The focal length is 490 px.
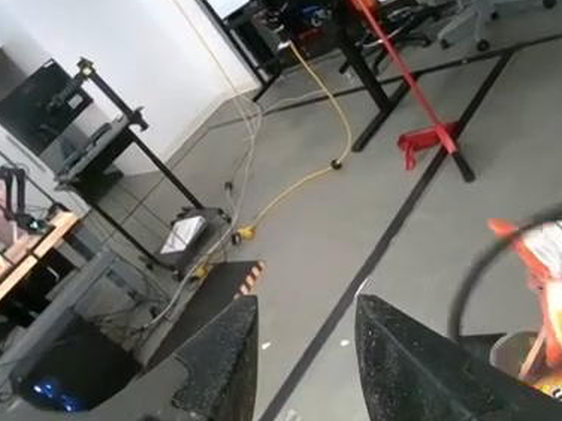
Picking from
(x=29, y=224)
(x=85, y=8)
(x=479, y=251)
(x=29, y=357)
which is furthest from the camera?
(x=85, y=8)

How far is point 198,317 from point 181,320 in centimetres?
13.1

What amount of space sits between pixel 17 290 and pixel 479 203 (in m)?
2.29

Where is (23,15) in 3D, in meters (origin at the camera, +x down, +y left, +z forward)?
(-1.422, 1.884, 3.475)

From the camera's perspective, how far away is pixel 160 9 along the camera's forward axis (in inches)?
161.98

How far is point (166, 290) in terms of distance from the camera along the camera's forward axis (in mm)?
3009

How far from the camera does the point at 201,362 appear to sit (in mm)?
71

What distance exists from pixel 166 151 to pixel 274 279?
2.26 metres

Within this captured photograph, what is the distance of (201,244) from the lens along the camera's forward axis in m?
3.16

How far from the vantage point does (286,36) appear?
7.926 feet

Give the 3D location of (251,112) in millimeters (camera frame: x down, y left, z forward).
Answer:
(-919, 281, 4595)

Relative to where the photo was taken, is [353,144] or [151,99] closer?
[353,144]

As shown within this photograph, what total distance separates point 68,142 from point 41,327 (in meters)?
1.03

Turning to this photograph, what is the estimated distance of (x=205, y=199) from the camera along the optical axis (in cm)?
373.2

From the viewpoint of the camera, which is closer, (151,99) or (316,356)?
(316,356)

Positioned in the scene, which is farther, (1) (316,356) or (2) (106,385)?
(2) (106,385)

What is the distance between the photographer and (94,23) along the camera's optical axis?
3.80 metres

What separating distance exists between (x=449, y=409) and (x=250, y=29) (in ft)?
14.88

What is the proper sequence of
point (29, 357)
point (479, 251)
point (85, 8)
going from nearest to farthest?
point (479, 251) < point (29, 357) < point (85, 8)

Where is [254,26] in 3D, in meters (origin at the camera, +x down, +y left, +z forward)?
(-1.593, 0.232, 4.232)

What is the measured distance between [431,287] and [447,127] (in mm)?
995

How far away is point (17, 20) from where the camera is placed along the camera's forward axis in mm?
3459

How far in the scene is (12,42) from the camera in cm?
345.3
